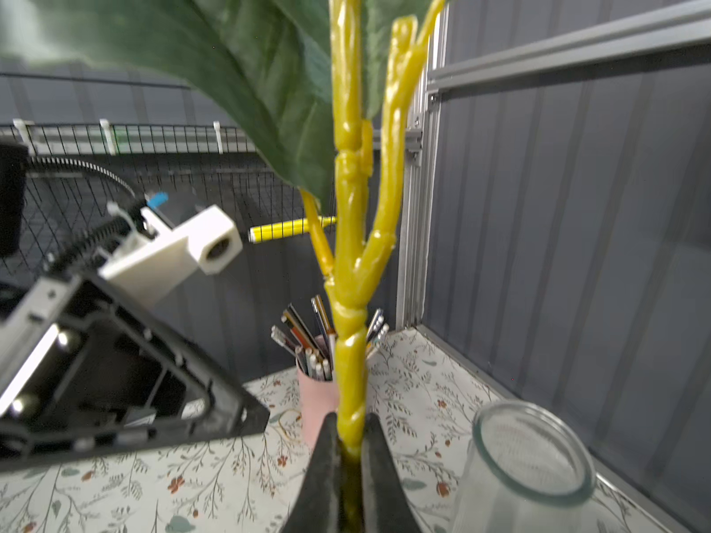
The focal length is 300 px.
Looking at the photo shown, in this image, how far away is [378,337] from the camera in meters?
0.38

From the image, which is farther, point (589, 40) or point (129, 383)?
point (589, 40)

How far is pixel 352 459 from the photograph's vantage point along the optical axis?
0.256ft

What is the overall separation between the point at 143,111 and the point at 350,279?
17.78 inches

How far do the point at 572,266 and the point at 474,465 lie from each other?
31.4cm

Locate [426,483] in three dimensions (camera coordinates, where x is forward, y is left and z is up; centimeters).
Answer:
(36.9, -8.6, -24.6)

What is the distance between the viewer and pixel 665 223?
1.025 ft

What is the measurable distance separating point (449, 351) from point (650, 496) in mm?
305

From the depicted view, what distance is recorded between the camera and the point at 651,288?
33.3 cm

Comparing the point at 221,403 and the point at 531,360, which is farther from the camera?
the point at 531,360

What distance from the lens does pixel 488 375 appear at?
54.6 centimetres

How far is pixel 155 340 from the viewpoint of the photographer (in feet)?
0.40

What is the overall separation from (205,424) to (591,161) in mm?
454

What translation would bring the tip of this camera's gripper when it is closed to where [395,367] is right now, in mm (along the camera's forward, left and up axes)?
(456, -74, -124)

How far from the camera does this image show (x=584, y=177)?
0.37 metres

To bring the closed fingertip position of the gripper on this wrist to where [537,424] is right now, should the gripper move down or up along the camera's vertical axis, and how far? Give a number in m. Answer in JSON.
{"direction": "down", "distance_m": 0.052}

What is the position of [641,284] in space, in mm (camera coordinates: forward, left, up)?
(340, -322, -19)

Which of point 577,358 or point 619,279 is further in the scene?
point 577,358

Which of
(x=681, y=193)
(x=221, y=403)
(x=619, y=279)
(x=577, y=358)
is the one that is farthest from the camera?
(x=577, y=358)

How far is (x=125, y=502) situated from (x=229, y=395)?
376mm

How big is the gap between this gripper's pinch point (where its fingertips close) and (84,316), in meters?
0.11

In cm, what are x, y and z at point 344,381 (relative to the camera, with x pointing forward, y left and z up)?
(7.9, 0.3, -2.8)

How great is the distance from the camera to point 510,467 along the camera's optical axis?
0.19 meters

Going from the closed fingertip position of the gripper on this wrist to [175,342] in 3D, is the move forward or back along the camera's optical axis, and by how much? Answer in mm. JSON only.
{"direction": "forward", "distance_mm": 26}

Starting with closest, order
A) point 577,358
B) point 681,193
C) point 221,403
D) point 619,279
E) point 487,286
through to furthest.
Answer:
point 221,403
point 681,193
point 619,279
point 577,358
point 487,286

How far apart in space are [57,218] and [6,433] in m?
0.39

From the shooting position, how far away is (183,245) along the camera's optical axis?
0.18m
